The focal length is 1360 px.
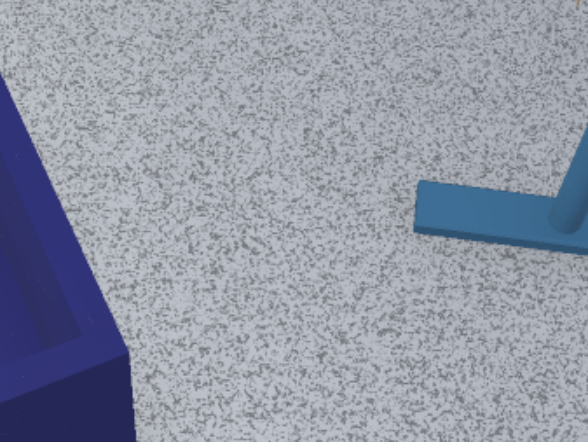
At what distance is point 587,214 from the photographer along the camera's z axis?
751 millimetres

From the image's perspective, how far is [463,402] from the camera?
700 millimetres

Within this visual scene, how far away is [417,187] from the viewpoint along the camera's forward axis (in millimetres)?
757

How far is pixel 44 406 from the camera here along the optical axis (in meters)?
0.520

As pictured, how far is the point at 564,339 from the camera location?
72.3 cm
